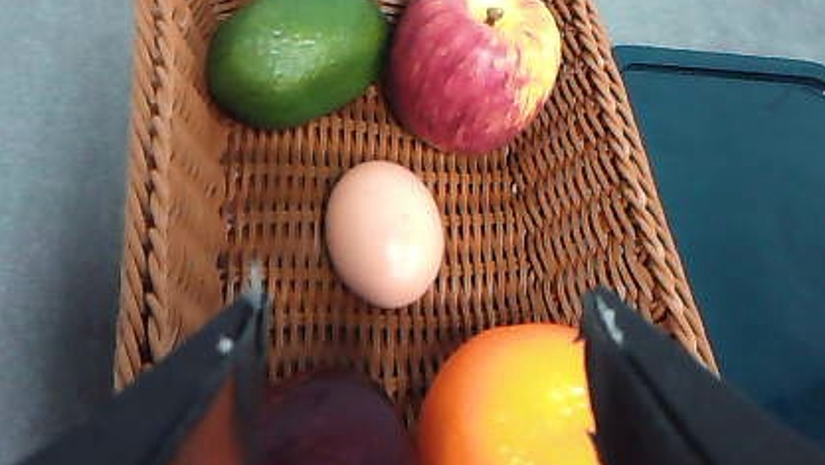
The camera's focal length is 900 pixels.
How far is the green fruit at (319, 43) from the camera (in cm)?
36.2
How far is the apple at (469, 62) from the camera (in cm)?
36.6
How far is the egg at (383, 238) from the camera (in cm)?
35.1
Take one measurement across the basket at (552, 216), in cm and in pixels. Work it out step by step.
Actual size ≈ 19.8 cm
Edges: (129, 144), (651, 175)
Apparent size = √((651 - 129)² + (175 - 144)²) = 523 px
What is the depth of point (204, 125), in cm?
34.9
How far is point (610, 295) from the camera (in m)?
0.12
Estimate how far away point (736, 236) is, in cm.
43.5
